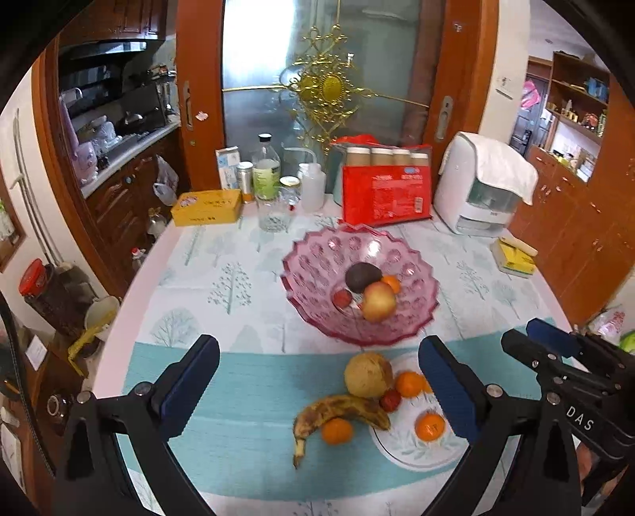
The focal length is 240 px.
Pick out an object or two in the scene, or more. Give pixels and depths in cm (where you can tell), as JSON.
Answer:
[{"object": "pink glass bowl", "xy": [310, 254]}, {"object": "spotted banana", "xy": [337, 413], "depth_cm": 28.3}, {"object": "brown round fruit", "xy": [369, 375], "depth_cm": 28.7}]

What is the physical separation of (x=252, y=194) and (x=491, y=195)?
693 millimetres

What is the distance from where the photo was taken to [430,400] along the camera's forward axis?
31.8cm

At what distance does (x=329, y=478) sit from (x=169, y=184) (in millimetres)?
1983

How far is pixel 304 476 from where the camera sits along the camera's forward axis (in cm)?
23.5

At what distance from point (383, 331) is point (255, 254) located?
0.31 meters

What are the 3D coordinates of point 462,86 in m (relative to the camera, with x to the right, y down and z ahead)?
(0.440, -0.550, 0.478)

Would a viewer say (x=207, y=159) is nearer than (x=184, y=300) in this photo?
No

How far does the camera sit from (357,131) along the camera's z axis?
62.8cm

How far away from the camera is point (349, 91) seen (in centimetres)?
53.9

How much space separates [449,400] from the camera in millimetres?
74

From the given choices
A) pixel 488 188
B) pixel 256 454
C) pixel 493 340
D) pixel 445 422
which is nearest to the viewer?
pixel 256 454

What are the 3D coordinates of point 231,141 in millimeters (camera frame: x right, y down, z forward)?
(-249, -378, 619)

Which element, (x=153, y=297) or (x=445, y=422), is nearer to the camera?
(x=445, y=422)

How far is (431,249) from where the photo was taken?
58.2cm

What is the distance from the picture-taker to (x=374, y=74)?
502mm

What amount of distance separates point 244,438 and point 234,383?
3.42 inches

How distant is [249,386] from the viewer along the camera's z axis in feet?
1.06
